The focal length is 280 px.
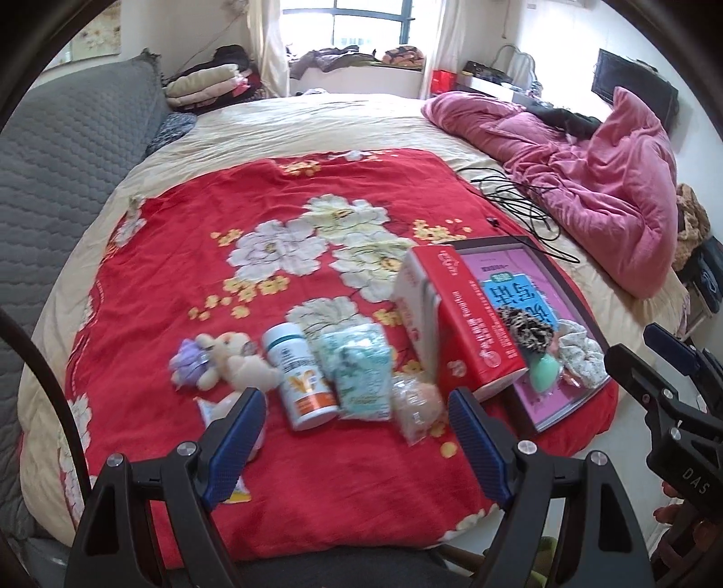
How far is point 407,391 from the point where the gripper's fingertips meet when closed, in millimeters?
140

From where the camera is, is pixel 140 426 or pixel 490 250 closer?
pixel 140 426

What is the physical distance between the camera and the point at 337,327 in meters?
0.34

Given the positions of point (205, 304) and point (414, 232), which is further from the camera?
point (414, 232)

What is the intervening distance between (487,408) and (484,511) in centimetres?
12.4

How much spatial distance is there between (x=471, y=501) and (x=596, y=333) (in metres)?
0.33

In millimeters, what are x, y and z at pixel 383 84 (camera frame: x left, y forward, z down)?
(-255, 2144, -2421)

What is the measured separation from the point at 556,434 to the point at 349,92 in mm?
3070

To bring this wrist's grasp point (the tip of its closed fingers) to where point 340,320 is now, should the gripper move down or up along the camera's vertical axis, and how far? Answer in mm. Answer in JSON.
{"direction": "up", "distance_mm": 31}

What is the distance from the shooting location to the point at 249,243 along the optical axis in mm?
434

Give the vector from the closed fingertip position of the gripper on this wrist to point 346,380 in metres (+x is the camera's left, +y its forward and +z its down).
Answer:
(0.012, 0.130, 0.026)

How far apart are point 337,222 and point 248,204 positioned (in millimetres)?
199

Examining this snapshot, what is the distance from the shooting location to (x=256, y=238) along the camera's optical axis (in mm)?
441

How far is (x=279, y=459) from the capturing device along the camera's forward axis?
23.7cm

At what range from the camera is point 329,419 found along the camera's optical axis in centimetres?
26.5

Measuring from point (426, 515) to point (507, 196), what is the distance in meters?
0.73

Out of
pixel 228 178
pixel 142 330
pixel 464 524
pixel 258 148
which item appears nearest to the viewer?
pixel 464 524

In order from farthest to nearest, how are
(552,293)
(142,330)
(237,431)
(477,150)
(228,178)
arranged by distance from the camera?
(477,150), (228,178), (552,293), (142,330), (237,431)

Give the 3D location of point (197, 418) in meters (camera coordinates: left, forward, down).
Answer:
(0.177, 0.253, 0.112)

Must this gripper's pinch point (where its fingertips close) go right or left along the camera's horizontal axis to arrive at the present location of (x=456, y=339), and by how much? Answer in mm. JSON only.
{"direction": "right", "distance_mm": 92}

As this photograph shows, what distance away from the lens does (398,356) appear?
322 mm

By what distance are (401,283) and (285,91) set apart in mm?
2297

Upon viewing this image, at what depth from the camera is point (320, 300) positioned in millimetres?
360

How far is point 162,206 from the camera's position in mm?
478

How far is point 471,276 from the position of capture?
298 millimetres

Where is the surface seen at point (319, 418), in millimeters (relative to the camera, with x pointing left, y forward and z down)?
(38, 248, 96)

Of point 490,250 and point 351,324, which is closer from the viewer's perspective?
point 351,324
